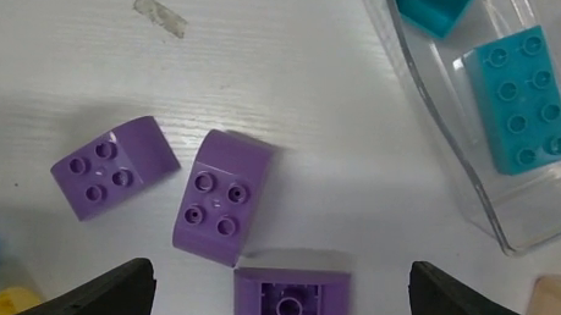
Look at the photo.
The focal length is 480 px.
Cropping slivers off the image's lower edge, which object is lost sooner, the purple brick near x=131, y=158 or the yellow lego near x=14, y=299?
the yellow lego

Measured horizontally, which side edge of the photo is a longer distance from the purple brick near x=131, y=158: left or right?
right

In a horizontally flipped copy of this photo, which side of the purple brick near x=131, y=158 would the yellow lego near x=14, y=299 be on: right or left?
right

